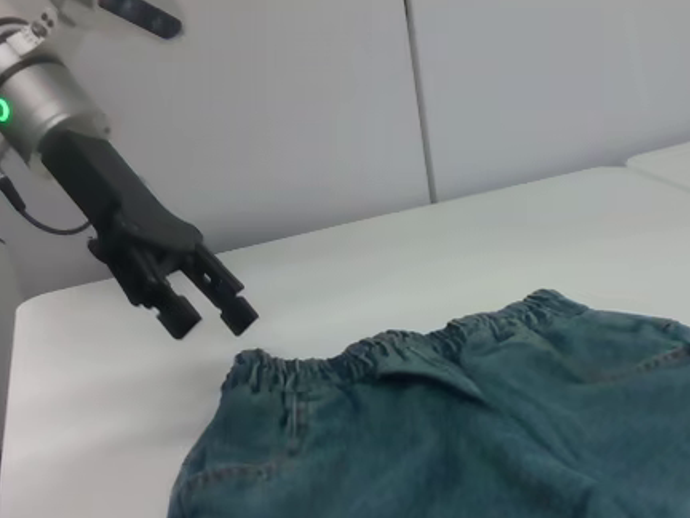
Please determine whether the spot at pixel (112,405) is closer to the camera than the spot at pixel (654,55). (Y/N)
Y
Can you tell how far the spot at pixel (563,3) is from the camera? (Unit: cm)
90.1
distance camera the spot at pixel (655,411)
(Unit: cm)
50.2
